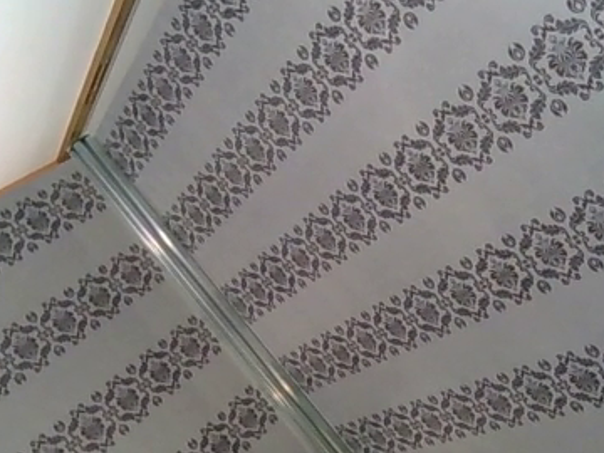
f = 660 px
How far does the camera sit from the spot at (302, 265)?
83.5 cm
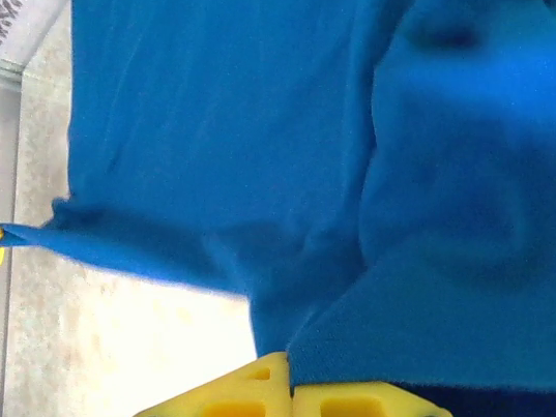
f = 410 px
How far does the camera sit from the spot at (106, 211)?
41.1 cm
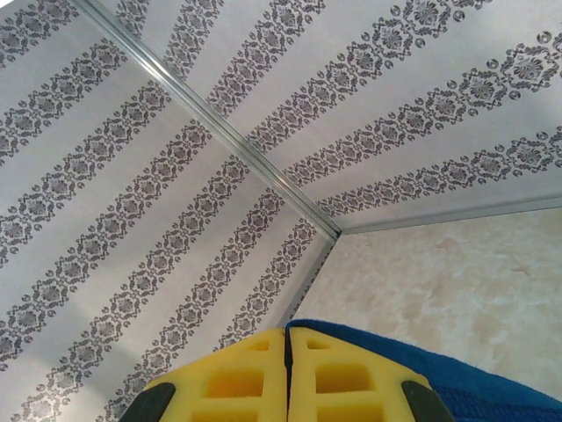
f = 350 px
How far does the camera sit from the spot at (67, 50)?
76.9 cm
